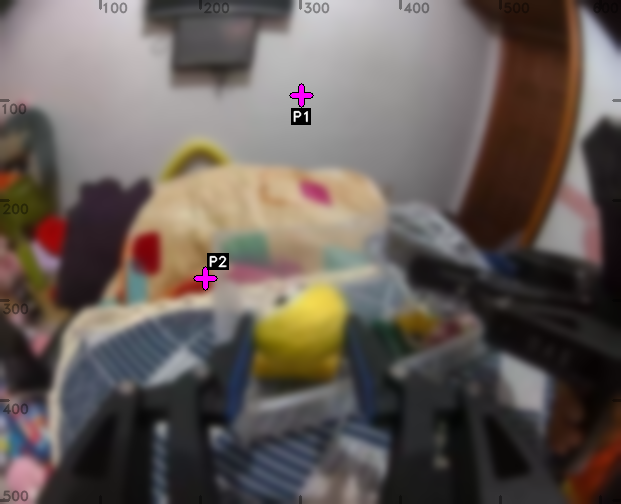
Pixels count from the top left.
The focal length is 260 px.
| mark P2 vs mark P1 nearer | mark P2 |
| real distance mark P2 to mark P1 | 118.7 centimetres |
